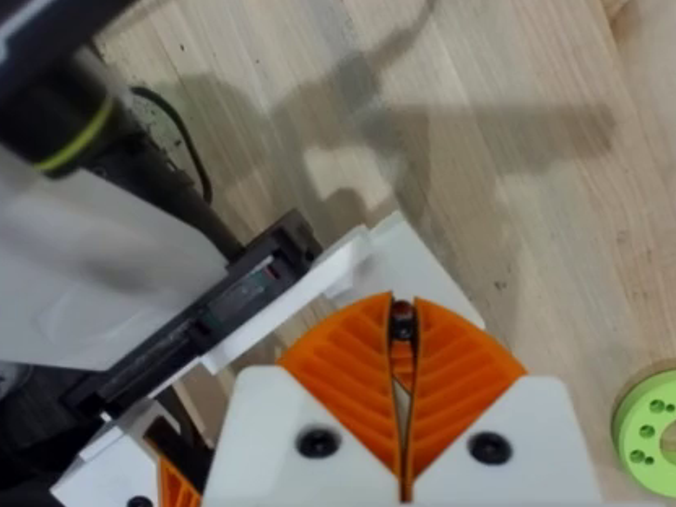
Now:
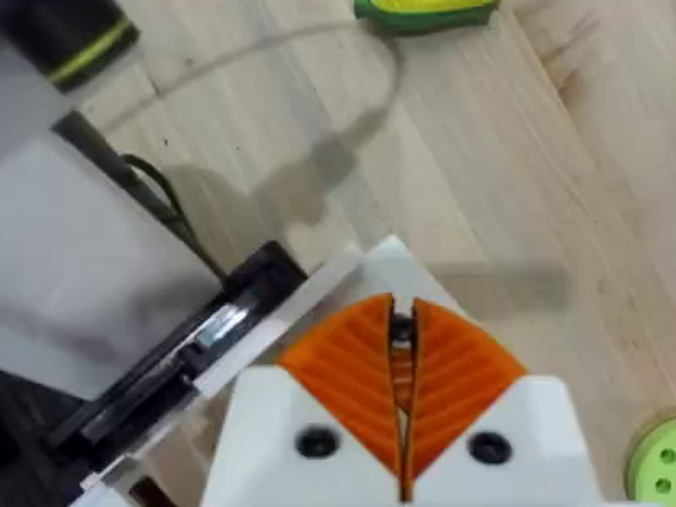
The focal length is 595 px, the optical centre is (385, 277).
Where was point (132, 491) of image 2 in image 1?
[145, 435]
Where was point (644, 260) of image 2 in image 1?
[669, 215]
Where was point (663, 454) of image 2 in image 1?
[653, 403]
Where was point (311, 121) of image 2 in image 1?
[336, 35]
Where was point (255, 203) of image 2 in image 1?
[274, 122]
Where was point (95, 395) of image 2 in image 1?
[107, 366]
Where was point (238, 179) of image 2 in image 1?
[256, 94]
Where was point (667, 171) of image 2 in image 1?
out of view
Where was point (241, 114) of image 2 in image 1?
[261, 22]
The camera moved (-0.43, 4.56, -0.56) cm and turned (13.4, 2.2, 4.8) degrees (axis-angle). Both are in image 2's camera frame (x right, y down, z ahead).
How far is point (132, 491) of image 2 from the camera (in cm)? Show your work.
Same point in image 1: (145, 435)
Lens distortion: small
Corrected for the turn = (145, 435) rotated by (-13.4, -2.2, -4.8) degrees = (114, 625)
Shift in y = 625 - 491 = 134 px
Pixels from centre = 625 - 277 = 348 px
Depth = (focal length * move down - pixels from centre * move ahead) / shift = (595 * 4.56 - 348 * (-0.56)) / 134 = (2713.2 - (-194.88)) / 134 = 2908.08 / 134 = 21.7 cm
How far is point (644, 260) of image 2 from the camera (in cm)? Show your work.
Same point in image 1: (669, 215)
Lens distortion: small
Corrected for the turn = (669, 215) rotated by (-13.4, -2.2, -4.8) degrees = (641, 332)
Shift in y = 332 - 260 = 72 px
Pixels from centre = 332 - 277 = 55 px
Depth = (focal length * move down - pixels from centre * move ahead) / shift = (595 * 4.56 - 55 * (-0.56)) / 72 = (2713.2 - (-30.8)) / 72 = 2744 / 72 = 38.1 cm
